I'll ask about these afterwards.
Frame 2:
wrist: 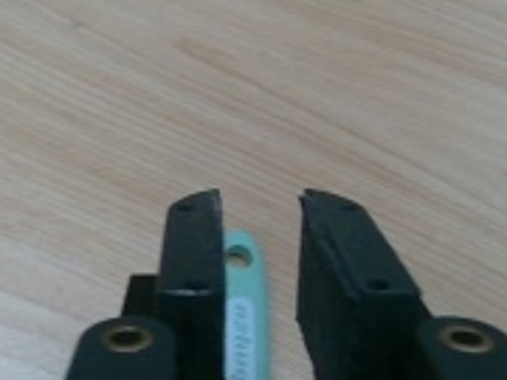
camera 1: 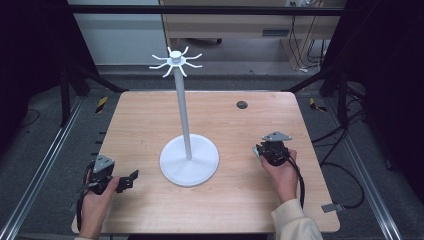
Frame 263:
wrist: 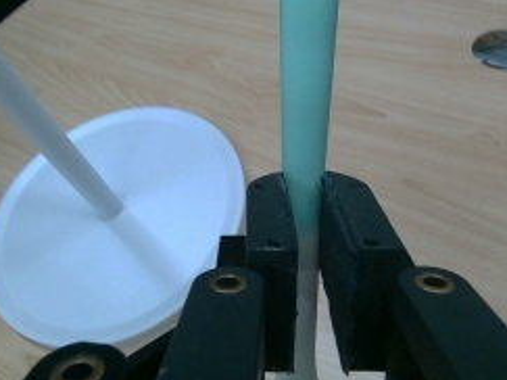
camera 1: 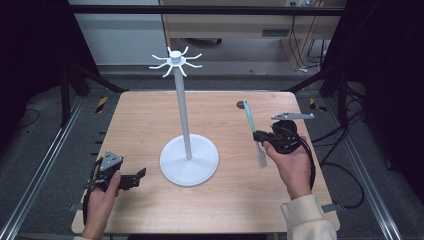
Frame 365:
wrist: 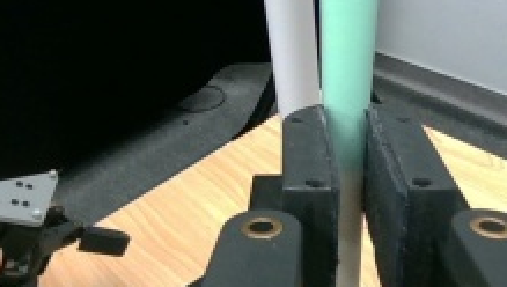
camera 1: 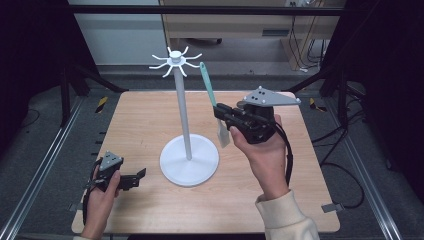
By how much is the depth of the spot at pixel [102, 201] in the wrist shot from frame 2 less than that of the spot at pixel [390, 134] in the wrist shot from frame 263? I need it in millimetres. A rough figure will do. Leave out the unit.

171

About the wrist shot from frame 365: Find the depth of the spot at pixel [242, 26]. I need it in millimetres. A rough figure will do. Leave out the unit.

1859

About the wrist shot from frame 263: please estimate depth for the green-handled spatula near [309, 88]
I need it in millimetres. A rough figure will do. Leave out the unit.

87

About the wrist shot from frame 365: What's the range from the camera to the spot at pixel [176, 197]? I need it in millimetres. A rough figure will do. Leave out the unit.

613

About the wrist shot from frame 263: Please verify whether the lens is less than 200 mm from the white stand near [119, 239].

no

